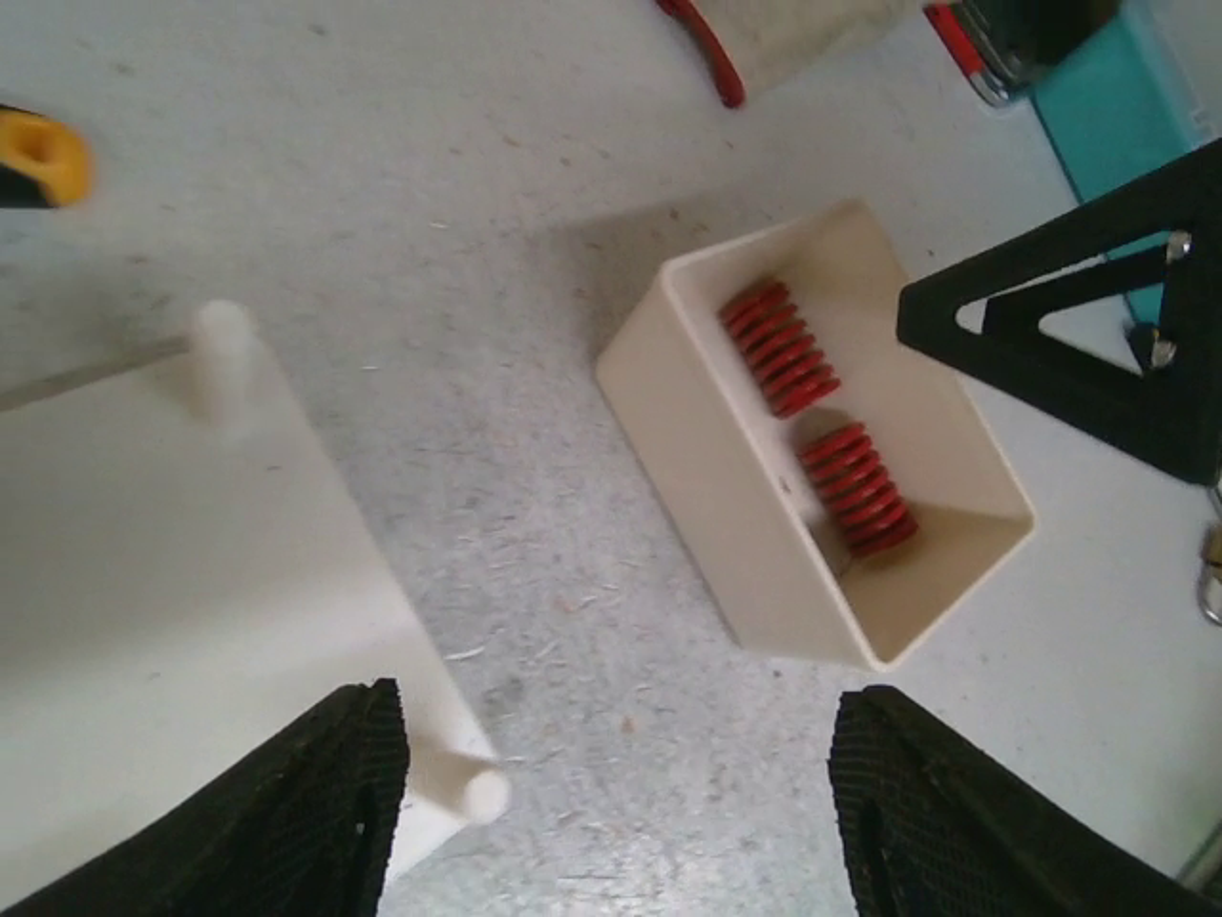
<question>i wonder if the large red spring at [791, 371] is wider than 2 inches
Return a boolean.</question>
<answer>false</answer>
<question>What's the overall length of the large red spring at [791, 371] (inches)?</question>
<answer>about 2.1 inches</answer>
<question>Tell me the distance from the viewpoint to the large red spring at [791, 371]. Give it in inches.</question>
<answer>about 12.1 inches</answer>
